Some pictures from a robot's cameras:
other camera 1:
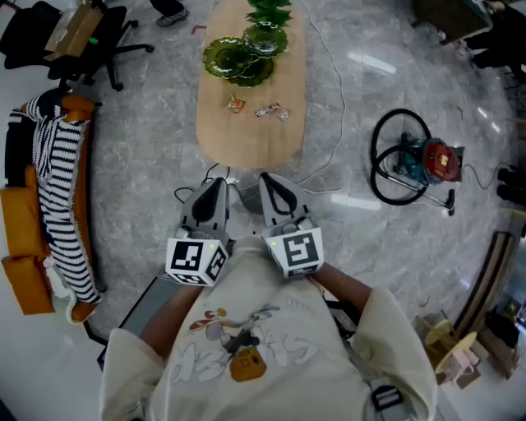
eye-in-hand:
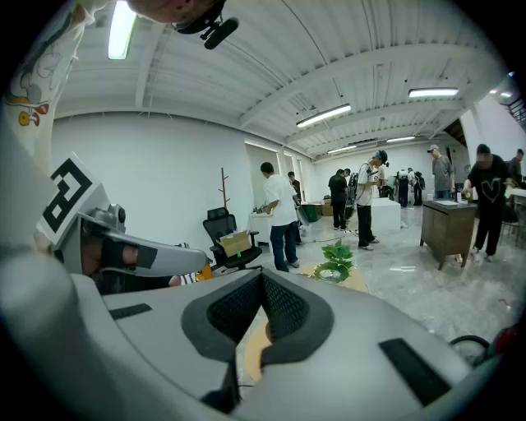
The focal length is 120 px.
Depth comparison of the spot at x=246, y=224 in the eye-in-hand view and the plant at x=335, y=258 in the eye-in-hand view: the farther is the spot at x=246, y=224 in the eye-in-hand view.
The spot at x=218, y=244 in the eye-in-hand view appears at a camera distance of 1.61 metres.
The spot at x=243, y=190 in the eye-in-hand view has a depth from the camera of 2.55 metres.
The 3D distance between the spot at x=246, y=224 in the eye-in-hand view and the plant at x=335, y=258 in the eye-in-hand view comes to 2.00 metres.
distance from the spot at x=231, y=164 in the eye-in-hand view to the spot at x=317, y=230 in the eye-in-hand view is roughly 2.71 metres
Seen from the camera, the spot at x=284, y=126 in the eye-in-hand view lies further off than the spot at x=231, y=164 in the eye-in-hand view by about 0.59 metres.
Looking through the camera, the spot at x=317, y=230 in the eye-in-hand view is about 3.17 metres away.
